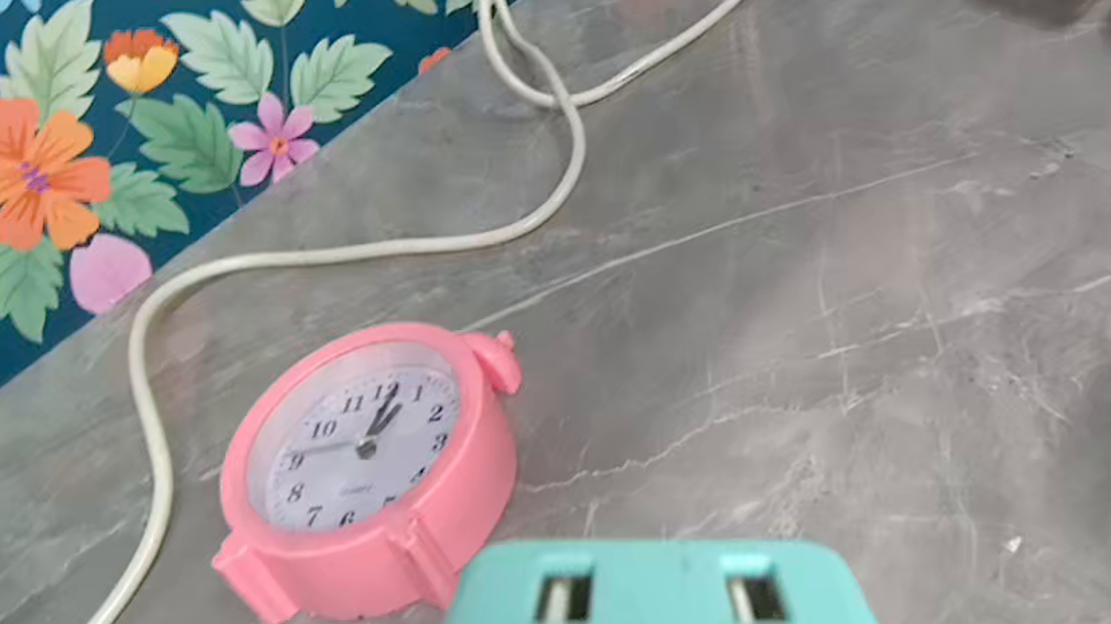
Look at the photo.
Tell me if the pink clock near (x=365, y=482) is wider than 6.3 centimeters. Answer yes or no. yes
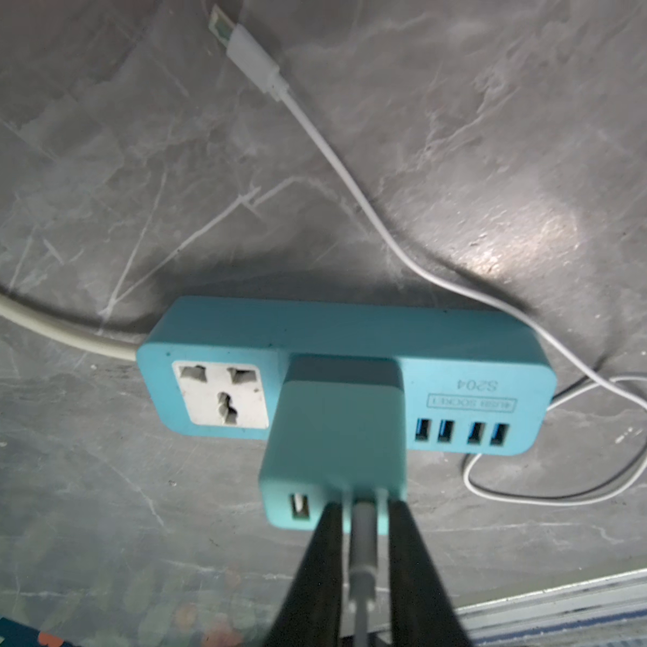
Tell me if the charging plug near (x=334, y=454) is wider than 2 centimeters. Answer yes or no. yes
